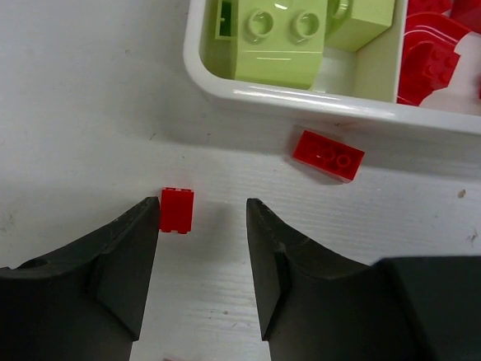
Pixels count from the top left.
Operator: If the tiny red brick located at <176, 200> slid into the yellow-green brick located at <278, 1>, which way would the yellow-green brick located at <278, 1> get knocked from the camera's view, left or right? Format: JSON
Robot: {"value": "right"}
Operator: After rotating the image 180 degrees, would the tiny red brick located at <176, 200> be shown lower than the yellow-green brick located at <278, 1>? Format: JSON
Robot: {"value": "no"}
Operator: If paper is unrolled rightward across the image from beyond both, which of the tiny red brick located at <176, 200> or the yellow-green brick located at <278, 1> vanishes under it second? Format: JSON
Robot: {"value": "the yellow-green brick"}
